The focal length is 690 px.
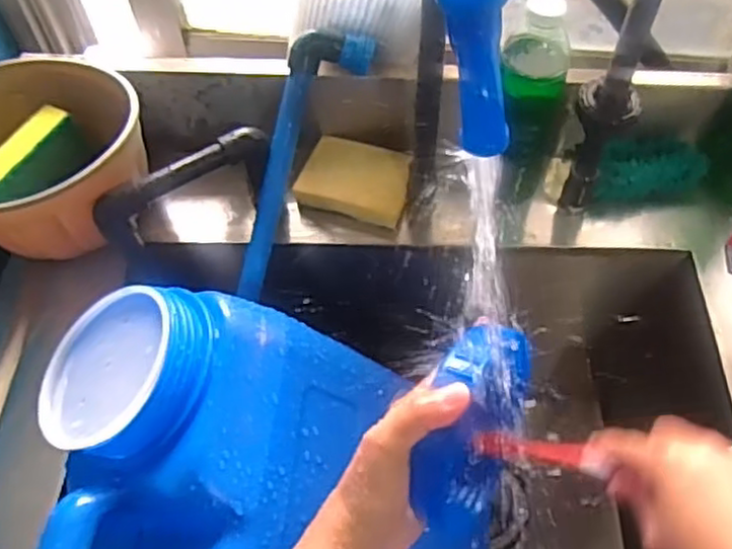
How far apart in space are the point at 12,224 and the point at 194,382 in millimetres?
226

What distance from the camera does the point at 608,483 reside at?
45.1 centimetres

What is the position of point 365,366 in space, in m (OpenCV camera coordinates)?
(0.004, 0.071, 0.570)

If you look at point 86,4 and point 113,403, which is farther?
point 86,4

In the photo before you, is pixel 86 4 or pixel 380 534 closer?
pixel 380 534

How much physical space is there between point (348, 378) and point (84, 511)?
191 millimetres

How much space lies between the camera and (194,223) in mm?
887

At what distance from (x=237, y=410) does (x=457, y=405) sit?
167 mm

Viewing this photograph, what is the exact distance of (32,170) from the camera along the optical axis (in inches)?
24.44

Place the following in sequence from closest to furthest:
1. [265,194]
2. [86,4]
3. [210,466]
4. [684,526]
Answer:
[684,526] < [210,466] < [265,194] < [86,4]

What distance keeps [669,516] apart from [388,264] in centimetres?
36.7

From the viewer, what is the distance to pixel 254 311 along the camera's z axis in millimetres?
509

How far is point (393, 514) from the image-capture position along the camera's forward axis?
39.3cm

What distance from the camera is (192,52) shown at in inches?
30.91

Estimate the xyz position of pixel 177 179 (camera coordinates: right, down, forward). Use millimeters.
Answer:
(-151, -81, 594)

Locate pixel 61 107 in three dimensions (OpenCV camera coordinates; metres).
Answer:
(-0.264, -0.151, 0.643)

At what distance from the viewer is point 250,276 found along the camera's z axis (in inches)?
25.51

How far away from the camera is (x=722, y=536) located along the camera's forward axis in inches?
14.60

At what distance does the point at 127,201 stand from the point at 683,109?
0.543 metres

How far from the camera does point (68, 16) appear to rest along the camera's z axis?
0.747m

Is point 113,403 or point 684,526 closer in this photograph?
point 684,526

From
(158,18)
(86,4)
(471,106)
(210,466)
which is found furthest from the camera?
(86,4)

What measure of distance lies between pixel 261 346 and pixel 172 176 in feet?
0.609
